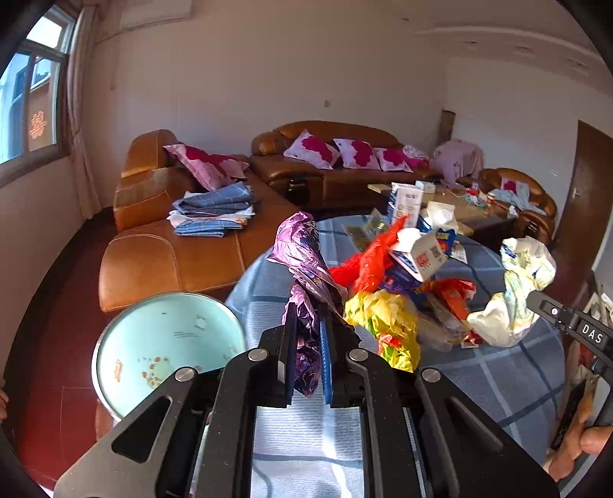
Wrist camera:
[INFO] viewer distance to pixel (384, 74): 8.4 ft.
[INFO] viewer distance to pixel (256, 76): 6.7 ft.
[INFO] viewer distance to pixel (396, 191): 1.3 ft.
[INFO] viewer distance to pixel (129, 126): 5.5 ft.
